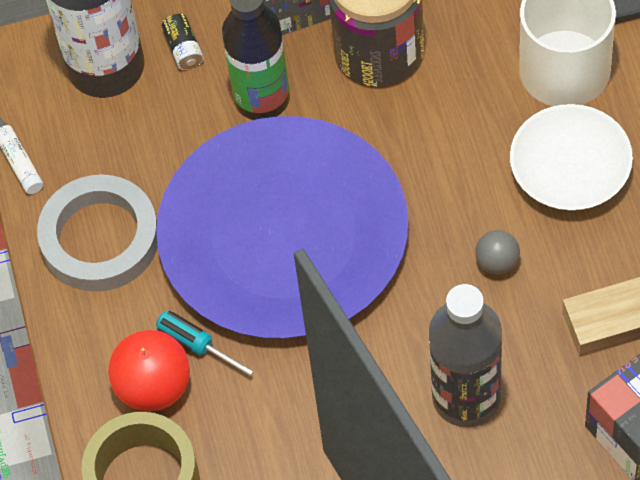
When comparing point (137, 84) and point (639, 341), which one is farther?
point (137, 84)

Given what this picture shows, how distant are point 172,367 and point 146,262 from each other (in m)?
0.144

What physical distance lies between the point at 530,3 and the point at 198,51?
322 millimetres

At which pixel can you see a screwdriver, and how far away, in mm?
(191, 337), 2157 mm

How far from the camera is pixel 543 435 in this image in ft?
6.939

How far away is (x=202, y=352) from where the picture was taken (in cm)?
216.0

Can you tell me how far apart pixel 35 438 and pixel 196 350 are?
2.662 feet

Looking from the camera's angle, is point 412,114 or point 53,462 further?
point 53,462

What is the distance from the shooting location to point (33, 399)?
294.6cm

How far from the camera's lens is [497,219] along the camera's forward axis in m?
2.220

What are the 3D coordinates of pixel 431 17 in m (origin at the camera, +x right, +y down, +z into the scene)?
(0.108, -0.216, 2.330)

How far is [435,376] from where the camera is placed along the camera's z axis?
2065 millimetres

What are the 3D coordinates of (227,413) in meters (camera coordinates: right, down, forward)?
(-0.083, 0.155, 2.144)

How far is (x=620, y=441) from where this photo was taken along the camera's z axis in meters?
2.056

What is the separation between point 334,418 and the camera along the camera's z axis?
6.139ft

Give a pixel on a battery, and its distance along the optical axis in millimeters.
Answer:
(182, 41), 2304 millimeters

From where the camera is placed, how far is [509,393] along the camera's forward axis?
213.6 cm

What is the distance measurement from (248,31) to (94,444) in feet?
1.305
